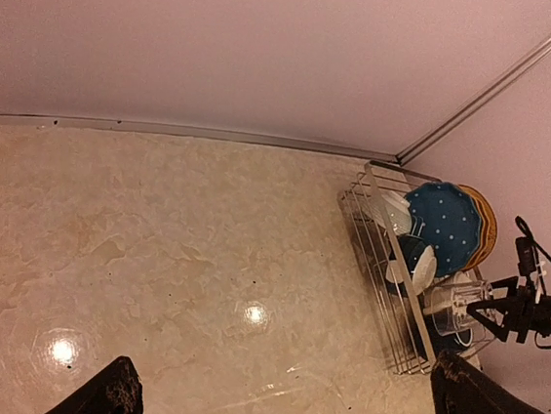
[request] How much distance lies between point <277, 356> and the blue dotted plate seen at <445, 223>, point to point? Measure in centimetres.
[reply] Point <277, 356> and the blue dotted plate seen at <445, 223> sit about 43.2 cm from each other.
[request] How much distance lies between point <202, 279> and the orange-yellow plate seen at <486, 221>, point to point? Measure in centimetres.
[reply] Point <202, 279> and the orange-yellow plate seen at <486, 221> sit about 56.3 cm from each other.
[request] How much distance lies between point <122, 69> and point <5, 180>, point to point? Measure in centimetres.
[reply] Point <122, 69> and point <5, 180> sit about 21.9 cm from each other.
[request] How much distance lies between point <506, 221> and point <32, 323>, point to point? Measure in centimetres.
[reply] Point <506, 221> and point <32, 323> sit about 97.4 cm from each other.
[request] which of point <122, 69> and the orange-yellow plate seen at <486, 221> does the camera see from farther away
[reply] Of the pair point <122, 69> and the orange-yellow plate seen at <486, 221>, the one farther out is the orange-yellow plate seen at <486, 221>.
